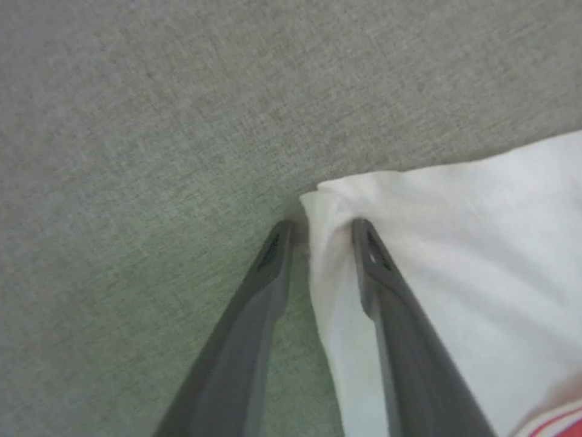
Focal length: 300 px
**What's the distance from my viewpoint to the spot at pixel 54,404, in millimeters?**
Maybe 100 mm.

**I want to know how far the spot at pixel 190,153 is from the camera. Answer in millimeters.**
About 80 mm.

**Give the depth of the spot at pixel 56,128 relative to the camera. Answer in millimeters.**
That's 82 mm.

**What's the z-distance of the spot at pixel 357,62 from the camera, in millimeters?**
Somewhere near 77 mm.

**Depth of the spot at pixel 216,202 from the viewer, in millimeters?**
Approximately 83 mm.

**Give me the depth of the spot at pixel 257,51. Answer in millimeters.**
Estimated at 75 mm.

